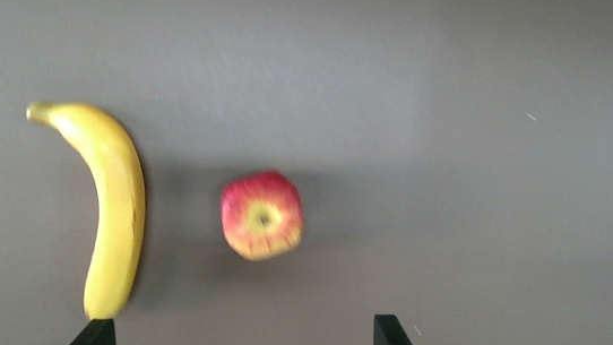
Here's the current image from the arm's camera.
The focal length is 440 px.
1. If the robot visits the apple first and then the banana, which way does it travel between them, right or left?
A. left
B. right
A
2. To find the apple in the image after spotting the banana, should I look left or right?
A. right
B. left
A
